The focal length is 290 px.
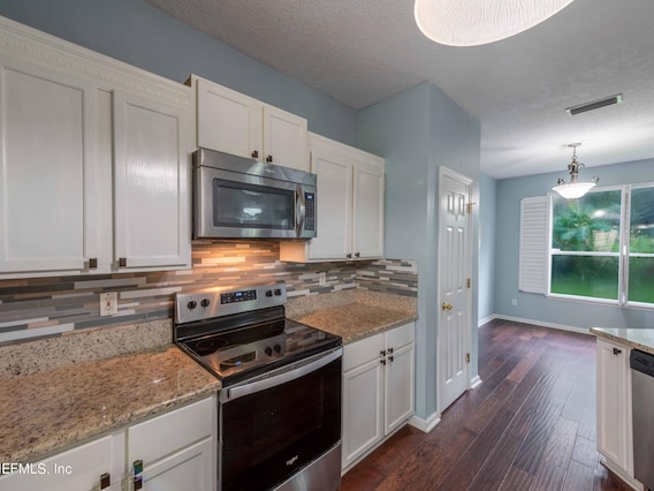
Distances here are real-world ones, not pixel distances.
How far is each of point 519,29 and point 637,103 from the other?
9.41ft

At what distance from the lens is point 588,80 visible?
7.64 ft

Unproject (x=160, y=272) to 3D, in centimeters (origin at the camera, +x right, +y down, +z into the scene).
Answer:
(-93, 15, 155)

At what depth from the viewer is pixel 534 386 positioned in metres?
3.14

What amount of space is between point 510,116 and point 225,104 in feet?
9.38

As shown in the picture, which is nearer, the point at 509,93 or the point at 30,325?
the point at 30,325

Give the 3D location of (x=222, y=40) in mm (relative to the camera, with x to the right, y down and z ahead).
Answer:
(-692, -1348, 1856)

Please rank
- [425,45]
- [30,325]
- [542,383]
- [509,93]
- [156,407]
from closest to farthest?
[156,407]
[30,325]
[425,45]
[509,93]
[542,383]

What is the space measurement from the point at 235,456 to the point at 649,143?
5504mm

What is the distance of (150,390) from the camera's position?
1.10 meters

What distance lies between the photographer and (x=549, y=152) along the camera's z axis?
4146 mm

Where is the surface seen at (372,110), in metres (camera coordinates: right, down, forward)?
(0.42, -1.28, 2.72)

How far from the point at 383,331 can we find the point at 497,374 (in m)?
2.27

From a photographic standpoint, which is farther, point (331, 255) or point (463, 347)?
point (463, 347)

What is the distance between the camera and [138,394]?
107 cm

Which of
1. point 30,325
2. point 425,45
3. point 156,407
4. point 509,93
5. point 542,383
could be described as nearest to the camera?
point 156,407

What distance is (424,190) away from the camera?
2.34m

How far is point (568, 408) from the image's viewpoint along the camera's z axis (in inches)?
108

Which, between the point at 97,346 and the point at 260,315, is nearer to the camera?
the point at 97,346

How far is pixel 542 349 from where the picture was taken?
420 centimetres

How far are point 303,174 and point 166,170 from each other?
0.80 meters

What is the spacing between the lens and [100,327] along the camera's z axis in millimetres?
1359

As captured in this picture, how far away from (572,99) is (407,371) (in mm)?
2774
